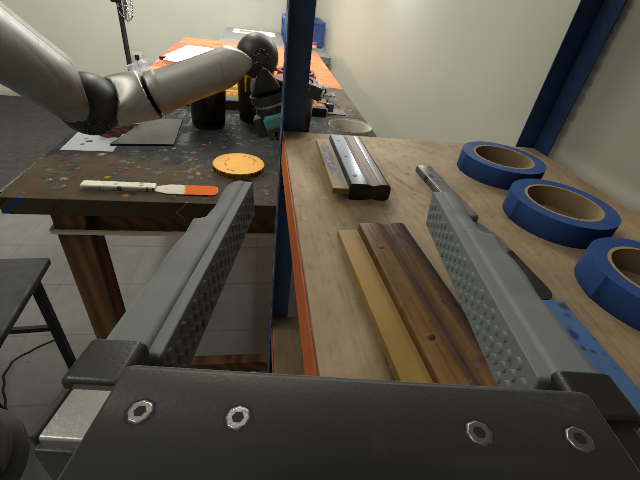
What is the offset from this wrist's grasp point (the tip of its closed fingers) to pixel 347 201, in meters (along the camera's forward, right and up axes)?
(0.230, 0.021, 0.025)

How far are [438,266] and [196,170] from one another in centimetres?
61.7

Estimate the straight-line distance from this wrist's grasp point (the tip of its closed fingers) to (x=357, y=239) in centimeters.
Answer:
15.1

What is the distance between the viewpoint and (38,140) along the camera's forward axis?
8.398 ft

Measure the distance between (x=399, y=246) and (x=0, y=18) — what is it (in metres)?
0.461

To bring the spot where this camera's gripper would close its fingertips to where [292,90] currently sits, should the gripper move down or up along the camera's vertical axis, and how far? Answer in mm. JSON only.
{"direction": "up", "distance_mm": 202}

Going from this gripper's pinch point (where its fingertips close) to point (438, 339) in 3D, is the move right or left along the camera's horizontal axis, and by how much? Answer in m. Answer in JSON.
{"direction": "right", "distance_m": 0.064}

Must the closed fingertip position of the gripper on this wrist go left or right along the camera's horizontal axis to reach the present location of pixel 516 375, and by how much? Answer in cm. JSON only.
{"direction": "right", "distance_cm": 3.7}

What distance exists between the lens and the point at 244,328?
1.421 meters

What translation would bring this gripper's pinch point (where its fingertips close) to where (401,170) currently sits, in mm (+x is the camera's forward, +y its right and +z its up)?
(317, 100, 76)

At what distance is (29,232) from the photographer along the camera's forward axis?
5.709ft

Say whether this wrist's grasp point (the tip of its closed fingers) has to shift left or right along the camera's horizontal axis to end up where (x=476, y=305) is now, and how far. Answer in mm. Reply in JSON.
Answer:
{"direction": "right", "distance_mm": 37}

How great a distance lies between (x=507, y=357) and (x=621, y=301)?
10.88 inches

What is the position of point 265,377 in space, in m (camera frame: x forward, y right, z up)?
(0.062, -0.009, -0.024)

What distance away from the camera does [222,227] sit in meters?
0.126

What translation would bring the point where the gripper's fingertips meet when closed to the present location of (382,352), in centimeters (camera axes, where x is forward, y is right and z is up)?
(6.9, 3.1, -9.1)

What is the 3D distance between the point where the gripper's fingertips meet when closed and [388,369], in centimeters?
12.0

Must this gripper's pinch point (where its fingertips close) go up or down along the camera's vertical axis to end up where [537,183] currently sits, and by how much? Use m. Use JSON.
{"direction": "up", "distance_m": 0.052}

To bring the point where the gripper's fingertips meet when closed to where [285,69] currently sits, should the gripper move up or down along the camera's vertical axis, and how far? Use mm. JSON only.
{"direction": "up", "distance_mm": 208}

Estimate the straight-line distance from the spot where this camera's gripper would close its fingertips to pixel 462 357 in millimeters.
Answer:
127
